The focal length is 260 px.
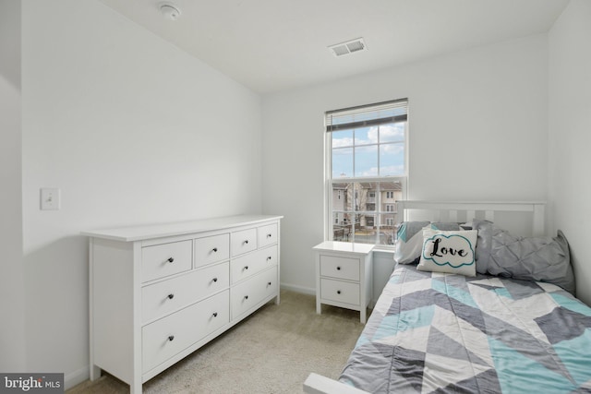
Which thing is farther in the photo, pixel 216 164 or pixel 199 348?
pixel 216 164

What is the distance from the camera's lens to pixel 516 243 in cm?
179

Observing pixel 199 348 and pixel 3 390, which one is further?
pixel 199 348

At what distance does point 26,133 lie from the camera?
141 cm

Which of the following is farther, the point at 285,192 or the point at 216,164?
the point at 285,192

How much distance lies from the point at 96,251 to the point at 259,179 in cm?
198

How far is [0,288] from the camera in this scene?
4.83ft

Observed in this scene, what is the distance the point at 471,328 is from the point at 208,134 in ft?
8.16

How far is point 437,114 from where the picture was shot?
243 cm

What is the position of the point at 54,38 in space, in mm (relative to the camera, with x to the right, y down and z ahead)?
(-1411, -928, 1520)

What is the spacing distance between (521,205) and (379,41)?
5.73 feet

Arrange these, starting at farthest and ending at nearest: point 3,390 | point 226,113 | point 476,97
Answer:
point 226,113 → point 476,97 → point 3,390

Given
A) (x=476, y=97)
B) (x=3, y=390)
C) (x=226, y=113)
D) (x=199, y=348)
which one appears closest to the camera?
(x=3, y=390)

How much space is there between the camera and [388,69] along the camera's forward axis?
8.58 ft

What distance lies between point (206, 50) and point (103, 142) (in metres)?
1.19

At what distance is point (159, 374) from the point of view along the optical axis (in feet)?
5.54

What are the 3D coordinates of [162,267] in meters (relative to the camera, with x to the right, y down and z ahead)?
(-0.81, 0.43, 1.58)

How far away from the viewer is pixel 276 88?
10.2 feet

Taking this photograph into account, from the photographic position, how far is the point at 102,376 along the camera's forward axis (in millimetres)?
1673

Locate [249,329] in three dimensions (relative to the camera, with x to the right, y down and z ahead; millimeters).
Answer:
(-394, 1146, 2240)

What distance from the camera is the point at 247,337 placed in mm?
2125

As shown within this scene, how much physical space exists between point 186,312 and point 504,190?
2651mm

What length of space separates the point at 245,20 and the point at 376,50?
3.76 ft
